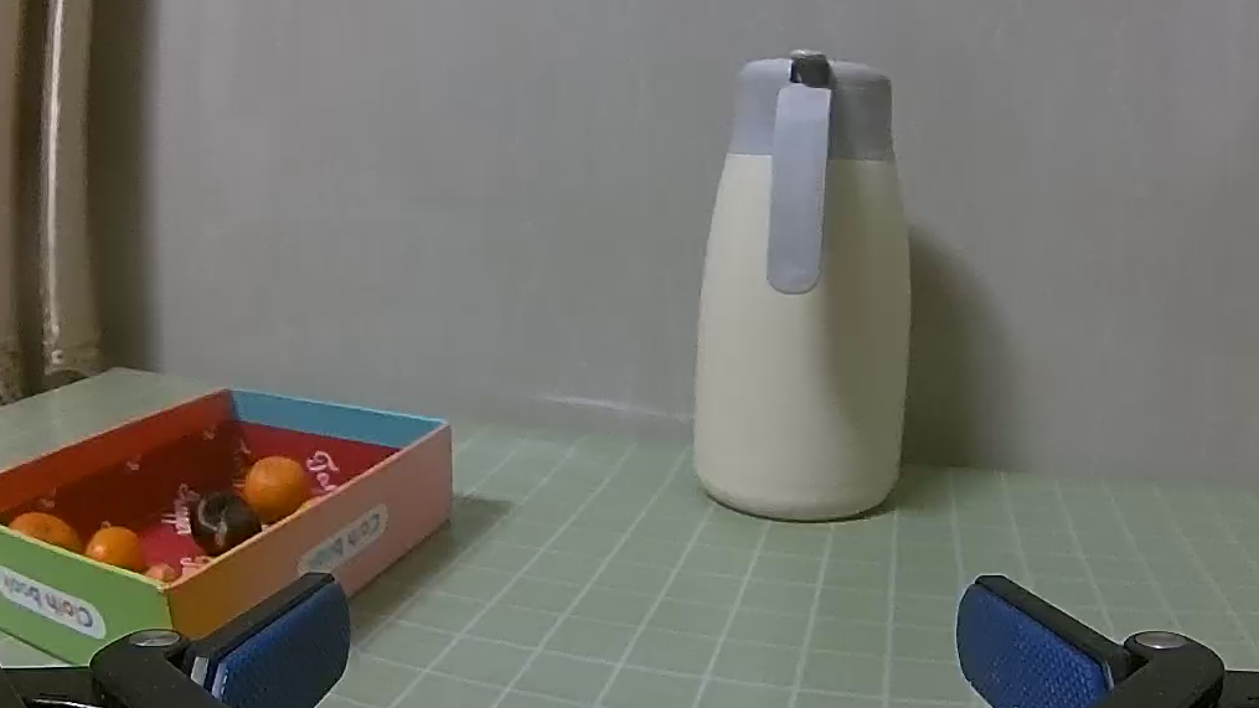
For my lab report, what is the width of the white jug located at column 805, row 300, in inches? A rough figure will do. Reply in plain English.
Side to side, the width of the white jug located at column 805, row 300 is about 5 in.
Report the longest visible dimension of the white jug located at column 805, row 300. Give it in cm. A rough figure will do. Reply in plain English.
The overall length of the white jug located at column 805, row 300 works out to 26 cm.
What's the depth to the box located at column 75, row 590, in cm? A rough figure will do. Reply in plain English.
The camera sees the box located at column 75, row 590 at a depth of 31 cm.
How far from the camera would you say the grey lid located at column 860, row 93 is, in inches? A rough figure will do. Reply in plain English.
Looking through the camera, the grey lid located at column 860, row 93 is about 20 in away.
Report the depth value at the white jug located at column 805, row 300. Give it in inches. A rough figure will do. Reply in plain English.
The distance from the camera to the white jug located at column 805, row 300 is 20 in.
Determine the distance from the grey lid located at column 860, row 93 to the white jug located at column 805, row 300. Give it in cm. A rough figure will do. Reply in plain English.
A straight line from the grey lid located at column 860, row 93 to the white jug located at column 805, row 300 would be 12 cm long.
